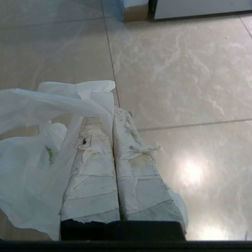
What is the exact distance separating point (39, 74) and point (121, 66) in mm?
338

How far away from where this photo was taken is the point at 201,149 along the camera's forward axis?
30.91 inches

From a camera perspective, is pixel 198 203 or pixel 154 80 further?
pixel 154 80

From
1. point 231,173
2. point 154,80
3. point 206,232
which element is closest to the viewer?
point 206,232

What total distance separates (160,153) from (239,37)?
2.196ft

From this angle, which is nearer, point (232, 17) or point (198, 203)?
point (198, 203)

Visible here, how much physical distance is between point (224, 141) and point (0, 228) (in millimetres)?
755

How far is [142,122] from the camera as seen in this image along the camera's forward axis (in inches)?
32.02

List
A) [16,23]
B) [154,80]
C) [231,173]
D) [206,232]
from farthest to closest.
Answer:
[16,23]
[154,80]
[231,173]
[206,232]

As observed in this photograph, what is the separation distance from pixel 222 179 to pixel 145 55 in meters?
0.555

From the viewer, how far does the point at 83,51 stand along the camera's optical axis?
96.2 cm

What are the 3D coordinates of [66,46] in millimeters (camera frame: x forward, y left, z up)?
(967, 266, 349)

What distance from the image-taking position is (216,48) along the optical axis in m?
1.019

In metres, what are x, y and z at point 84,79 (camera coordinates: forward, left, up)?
(0.888, 0.170, 0.188)

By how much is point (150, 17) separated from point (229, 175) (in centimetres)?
76.5

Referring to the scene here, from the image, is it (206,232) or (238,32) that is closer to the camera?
(206,232)

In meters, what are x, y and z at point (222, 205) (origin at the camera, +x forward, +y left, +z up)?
(0.704, -0.275, -0.230)

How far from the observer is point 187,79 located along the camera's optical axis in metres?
0.927

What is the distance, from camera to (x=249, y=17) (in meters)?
1.128

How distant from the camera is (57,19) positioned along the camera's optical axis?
1.052m

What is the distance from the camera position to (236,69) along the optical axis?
0.969 metres

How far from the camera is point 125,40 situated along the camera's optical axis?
101.0 cm

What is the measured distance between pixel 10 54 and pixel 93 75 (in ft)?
1.308
